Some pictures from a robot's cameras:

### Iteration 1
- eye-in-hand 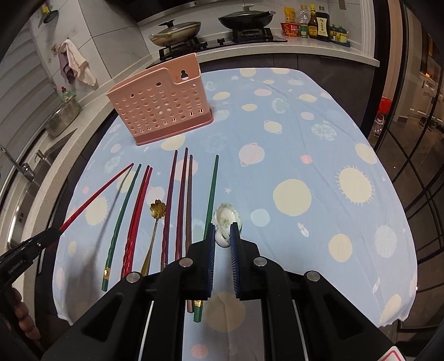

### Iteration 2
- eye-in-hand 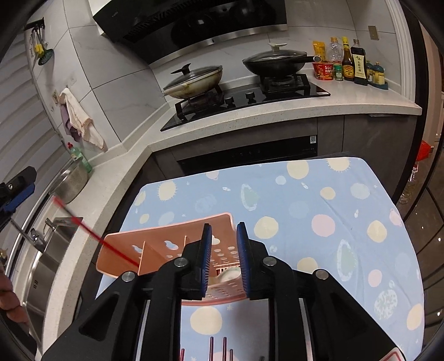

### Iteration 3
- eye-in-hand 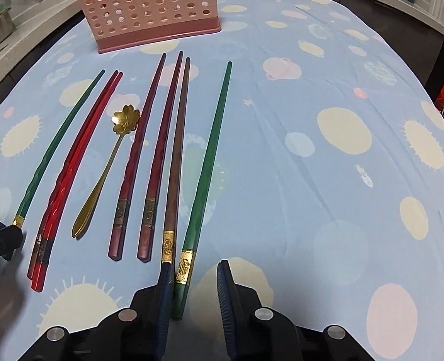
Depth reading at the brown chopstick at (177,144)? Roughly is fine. 175 mm.
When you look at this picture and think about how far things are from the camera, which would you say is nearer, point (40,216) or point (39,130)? Point (40,216).
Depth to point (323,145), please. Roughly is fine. 174 mm.
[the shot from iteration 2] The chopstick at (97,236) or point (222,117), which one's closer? The chopstick at (97,236).
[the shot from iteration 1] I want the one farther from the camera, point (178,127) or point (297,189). Point (178,127).
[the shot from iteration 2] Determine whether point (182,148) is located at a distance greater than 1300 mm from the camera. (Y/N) N.
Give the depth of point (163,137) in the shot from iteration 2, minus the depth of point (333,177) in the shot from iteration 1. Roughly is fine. 444 mm.
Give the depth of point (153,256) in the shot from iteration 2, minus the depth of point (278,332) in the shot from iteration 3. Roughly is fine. 145 mm.
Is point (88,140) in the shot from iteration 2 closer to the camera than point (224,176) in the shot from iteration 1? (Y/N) N.
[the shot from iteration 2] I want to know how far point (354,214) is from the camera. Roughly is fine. 253 mm.
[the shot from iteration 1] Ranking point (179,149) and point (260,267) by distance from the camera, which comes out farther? Point (179,149).
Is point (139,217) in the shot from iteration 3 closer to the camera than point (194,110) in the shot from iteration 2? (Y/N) Y.
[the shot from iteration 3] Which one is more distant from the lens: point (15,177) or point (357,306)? Point (15,177).
